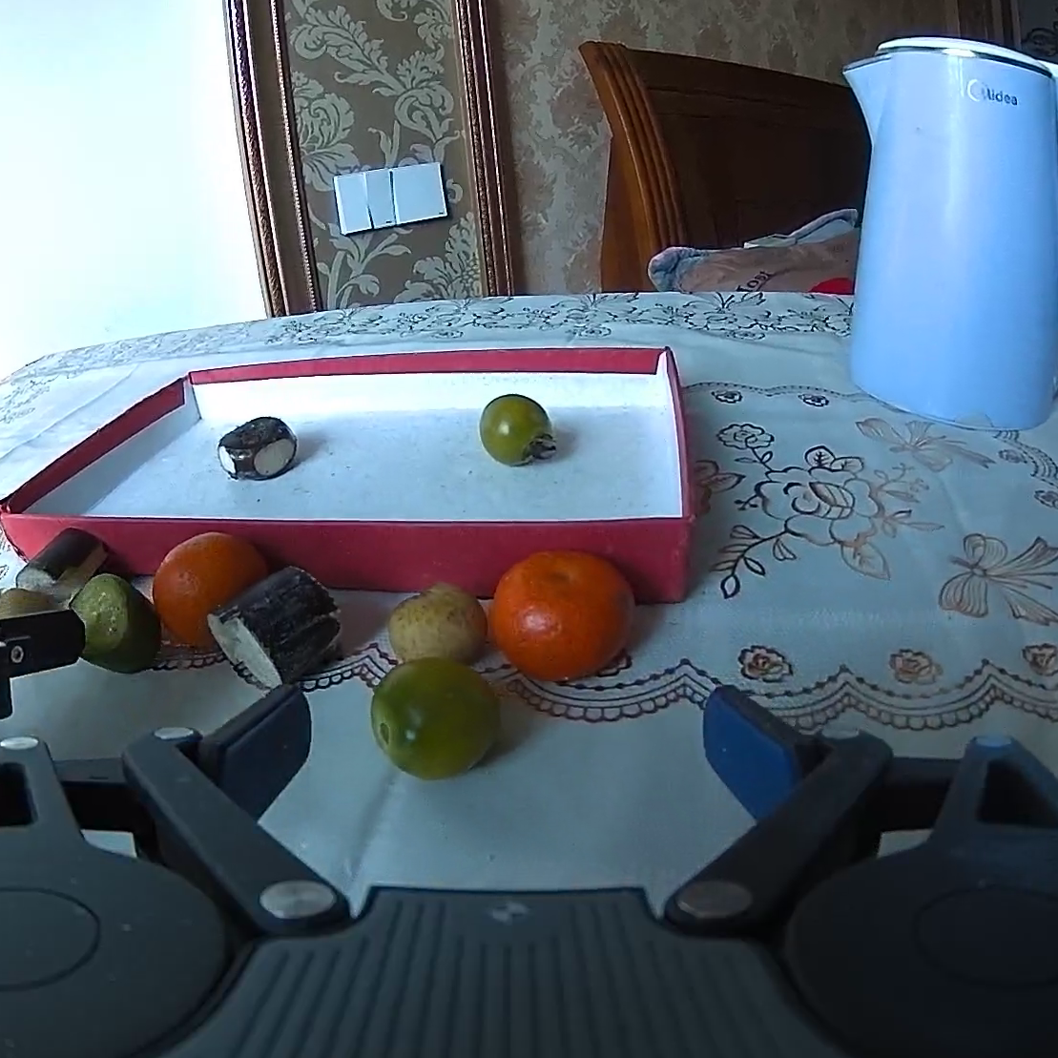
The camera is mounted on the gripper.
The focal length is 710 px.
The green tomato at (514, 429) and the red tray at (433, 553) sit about 10.2 centimetres from each other.
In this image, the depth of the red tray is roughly 24.7 centimetres.
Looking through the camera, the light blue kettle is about 31.9 centimetres away.
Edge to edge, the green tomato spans 3.4 centimetres.
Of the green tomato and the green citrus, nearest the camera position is the green citrus.
